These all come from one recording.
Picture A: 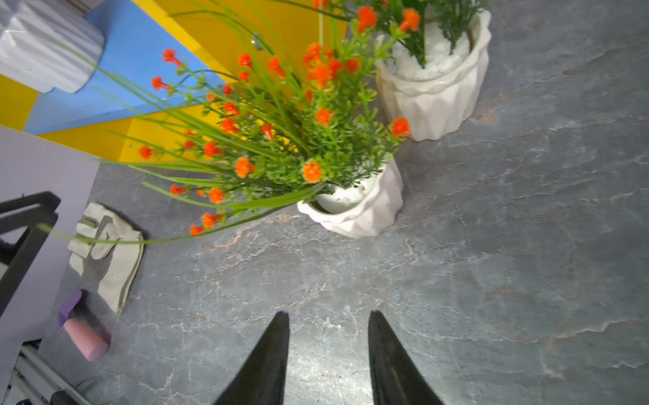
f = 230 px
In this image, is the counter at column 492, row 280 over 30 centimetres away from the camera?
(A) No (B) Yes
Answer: (A) No
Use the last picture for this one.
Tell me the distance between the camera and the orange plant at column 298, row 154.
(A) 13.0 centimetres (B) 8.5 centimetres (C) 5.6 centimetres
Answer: (A) 13.0 centimetres
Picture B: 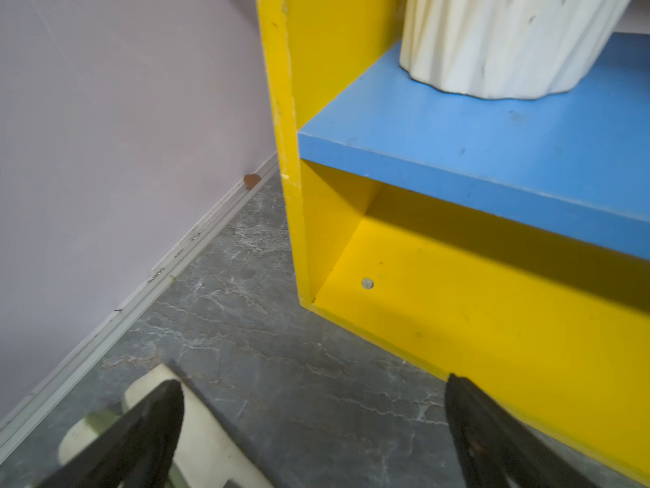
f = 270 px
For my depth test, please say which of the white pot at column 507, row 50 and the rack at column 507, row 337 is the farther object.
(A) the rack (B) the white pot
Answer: (A) the rack
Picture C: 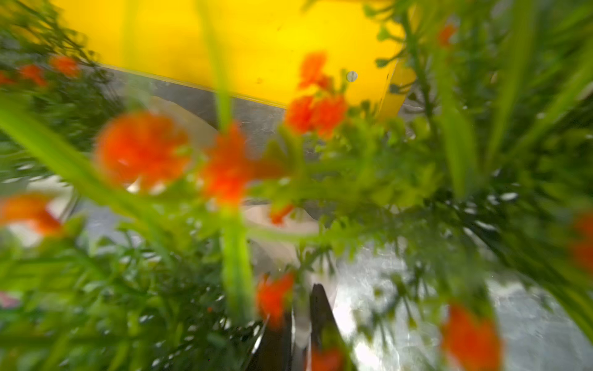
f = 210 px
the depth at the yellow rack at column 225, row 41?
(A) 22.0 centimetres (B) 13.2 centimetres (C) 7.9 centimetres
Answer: (A) 22.0 centimetres
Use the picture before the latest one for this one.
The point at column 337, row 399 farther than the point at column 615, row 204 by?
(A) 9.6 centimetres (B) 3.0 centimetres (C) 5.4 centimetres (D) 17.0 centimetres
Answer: (A) 9.6 centimetres
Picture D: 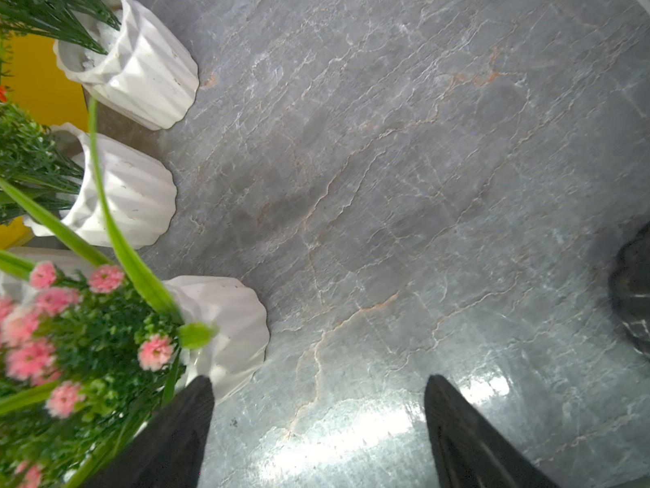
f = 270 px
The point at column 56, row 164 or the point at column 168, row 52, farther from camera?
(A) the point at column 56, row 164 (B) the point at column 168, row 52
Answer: (B) the point at column 168, row 52
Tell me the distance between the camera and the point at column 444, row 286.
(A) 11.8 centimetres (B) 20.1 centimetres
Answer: (B) 20.1 centimetres
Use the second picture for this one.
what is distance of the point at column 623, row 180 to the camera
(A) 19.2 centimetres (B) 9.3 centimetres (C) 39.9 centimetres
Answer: (B) 9.3 centimetres
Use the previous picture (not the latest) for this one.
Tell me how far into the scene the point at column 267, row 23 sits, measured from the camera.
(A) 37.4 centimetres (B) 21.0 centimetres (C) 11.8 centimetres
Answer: (B) 21.0 centimetres
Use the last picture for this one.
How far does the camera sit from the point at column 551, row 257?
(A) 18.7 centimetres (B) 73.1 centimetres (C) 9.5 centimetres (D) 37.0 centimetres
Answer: (A) 18.7 centimetres
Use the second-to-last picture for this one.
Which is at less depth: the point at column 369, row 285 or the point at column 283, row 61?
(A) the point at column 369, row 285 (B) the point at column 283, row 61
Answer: (A) the point at column 369, row 285
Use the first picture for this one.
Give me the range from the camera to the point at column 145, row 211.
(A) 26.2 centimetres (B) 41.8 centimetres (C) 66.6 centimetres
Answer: (B) 41.8 centimetres
